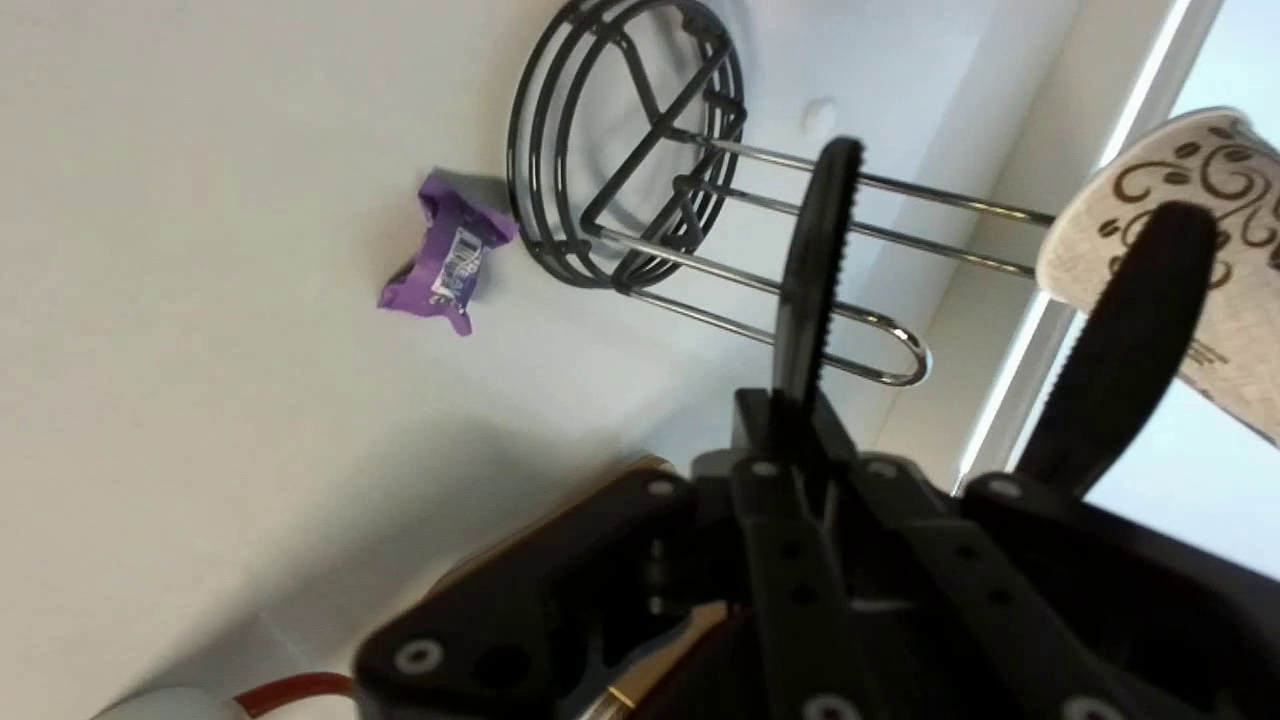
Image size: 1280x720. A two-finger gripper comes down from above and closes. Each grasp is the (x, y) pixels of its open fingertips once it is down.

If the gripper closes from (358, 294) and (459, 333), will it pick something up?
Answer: No

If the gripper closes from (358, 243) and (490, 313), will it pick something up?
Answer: Yes

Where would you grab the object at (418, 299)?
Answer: [[388, 230], [485, 276]]

